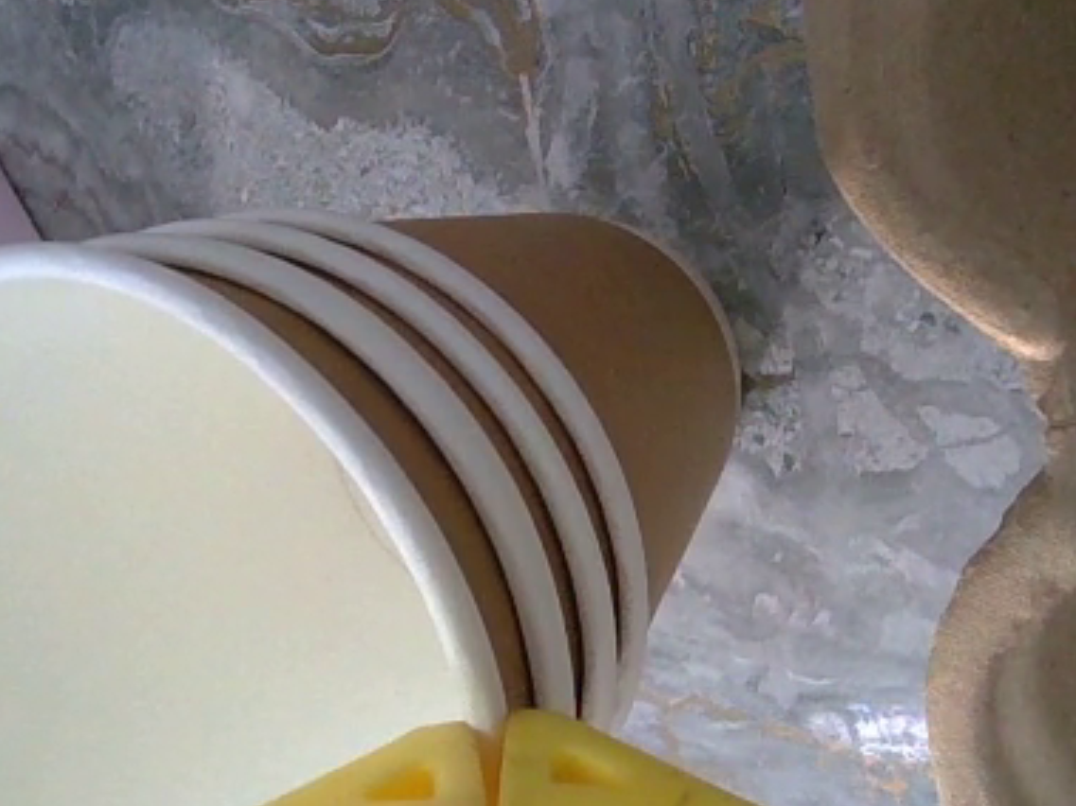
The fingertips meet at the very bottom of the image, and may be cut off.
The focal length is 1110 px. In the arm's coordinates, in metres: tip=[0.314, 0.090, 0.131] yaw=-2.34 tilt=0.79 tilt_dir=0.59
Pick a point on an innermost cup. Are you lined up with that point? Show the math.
Innermost cup: at (123, 605)
Spot straight below the gripper: (624, 686)
Offset right in the picture ≈ -0.073 m
Offset up in the picture ≈ -0.014 m (measured parallel to the ground, though from here the point appears above the landing spot)
Picture right, in the arm's axes = (cos(yaw), sin(yaw)) = (cos(-2.34), sin(-2.34)) = (-0.696, -0.718)
Picture up, in the arm's axes = (-sin(yaw), cos(yaw)) = (0.718, -0.696)
Move = offset right × picture right + offset up × picture up = -0.073 × (-0.696, -0.718) + (-0.014) × (0.718, -0.696) = (0.041, 0.062) m
New position = tip + move = (0.314, 0.090) + (0.041, 0.062) = (0.355, 0.152) m
Length of the move = √(0.041² + 0.062²) = 0.074 m
Lined up (within 0.02 m)? 0.074 ≥ 0.02, so no
